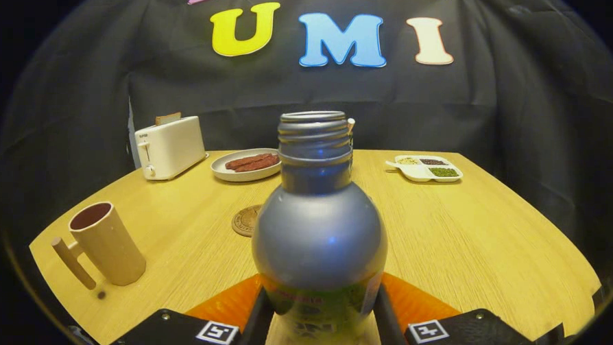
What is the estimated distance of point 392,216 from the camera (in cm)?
31.4

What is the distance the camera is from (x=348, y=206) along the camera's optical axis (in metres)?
0.085

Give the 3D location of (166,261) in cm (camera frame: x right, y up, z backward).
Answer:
(-19.4, -13.3, -23.9)

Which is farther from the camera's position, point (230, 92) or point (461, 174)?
point (230, 92)

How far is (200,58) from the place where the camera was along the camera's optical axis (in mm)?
788

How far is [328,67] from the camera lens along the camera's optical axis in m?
0.727

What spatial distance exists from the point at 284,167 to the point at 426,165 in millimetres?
470

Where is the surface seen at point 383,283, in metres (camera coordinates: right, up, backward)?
(0.045, -0.076, -0.114)

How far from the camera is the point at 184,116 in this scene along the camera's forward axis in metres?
0.884

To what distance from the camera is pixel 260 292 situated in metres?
0.108

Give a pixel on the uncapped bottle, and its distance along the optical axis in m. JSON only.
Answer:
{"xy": [319, 238], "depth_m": 0.078}

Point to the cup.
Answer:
(106, 243)

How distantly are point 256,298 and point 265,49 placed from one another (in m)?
0.909

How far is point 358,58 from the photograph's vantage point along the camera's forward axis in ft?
2.277

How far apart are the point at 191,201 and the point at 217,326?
0.402 metres

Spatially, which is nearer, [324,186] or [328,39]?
[324,186]

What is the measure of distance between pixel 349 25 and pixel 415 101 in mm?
413

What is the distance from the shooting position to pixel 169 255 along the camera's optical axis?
0.831 ft

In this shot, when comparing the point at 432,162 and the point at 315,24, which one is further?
the point at 315,24
